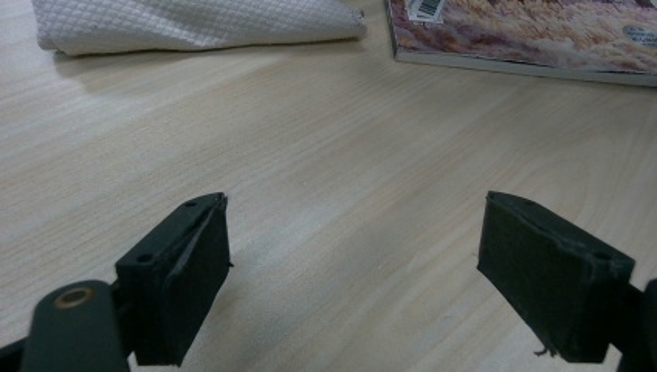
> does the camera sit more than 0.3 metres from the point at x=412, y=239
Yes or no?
No.
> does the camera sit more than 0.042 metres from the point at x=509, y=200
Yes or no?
Yes.
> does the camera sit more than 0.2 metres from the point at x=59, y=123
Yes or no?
No.
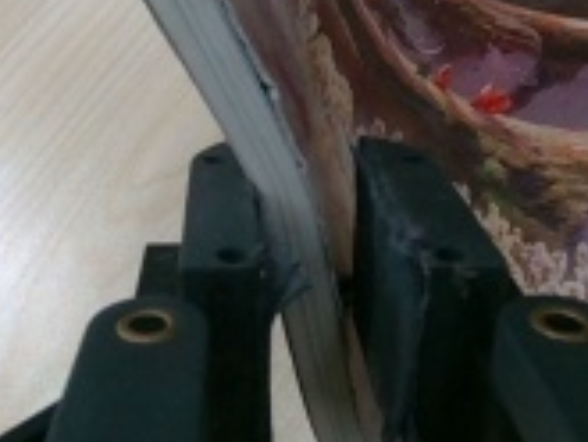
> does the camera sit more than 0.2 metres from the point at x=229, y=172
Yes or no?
No.
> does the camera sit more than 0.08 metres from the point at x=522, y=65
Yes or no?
Yes.
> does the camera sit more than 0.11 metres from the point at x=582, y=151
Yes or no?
Yes.
